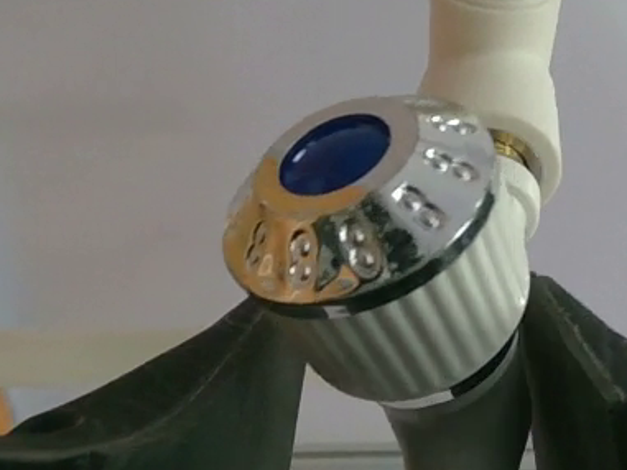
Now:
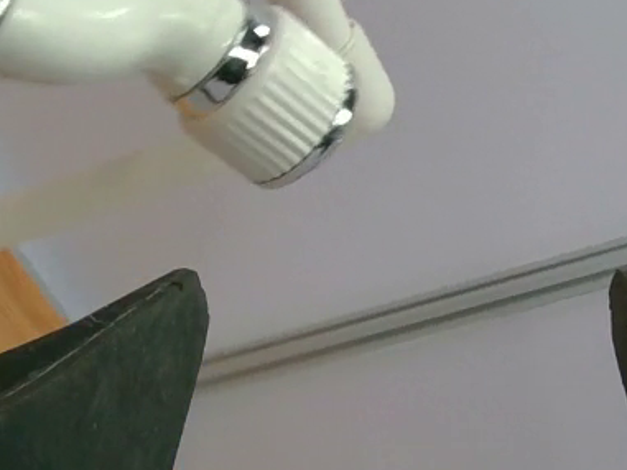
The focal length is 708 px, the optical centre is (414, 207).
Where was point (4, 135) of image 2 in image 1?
[6, 178]
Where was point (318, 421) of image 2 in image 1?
out of view
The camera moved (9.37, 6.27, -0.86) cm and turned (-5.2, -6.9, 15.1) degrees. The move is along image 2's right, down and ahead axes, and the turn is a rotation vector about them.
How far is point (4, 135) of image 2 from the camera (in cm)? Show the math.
Match in image 1: (6, 178)
Lens distortion: small
With the camera's turn undone = (6, 178) rotated by (5.2, 6.9, -15.1) degrees = (109, 208)
Parallax in x = 109 − 4 = 105 px
Pixels from centre = 109 − 414 = -305 px
Depth = (focal length × move right − pixels from centre × move ahead) ÷ parallax = (708 × 9.37 − (-305) × (-0.86)) ÷ 105 = (6633.96 − 262.3) ÷ 105 = 6371.66 ÷ 105 = 60.7 cm
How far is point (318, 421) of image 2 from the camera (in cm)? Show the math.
Match in image 1: out of view, so can't triangulate
Depth by eye ≈ 63.2 cm
